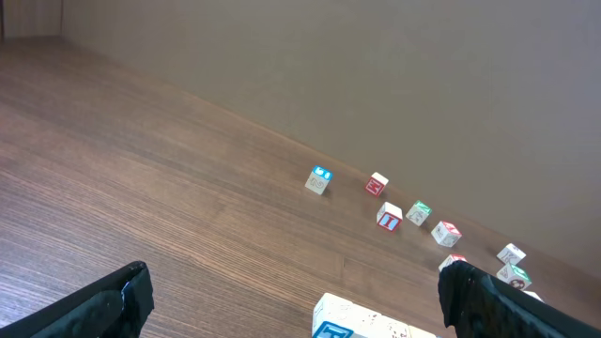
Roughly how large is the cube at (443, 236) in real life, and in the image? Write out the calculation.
True span ≈ 3.9 cm
Edges: (438, 243), (453, 225)
Span in pixels = √((453 − 438)² + (243 − 225)²) = 23 px
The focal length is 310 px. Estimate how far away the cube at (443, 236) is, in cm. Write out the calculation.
Distance from the camera = focal length × true span / span in pixels = 310 × 3.9 / 23 = 52.6 cm
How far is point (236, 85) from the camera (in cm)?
59.3
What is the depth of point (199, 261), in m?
0.29
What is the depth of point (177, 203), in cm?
34.3
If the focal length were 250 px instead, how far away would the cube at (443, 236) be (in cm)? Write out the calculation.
Distance from the camera = focal length × true span / span in pixels = 250 × 3.9 / 23 = 42.4 cm
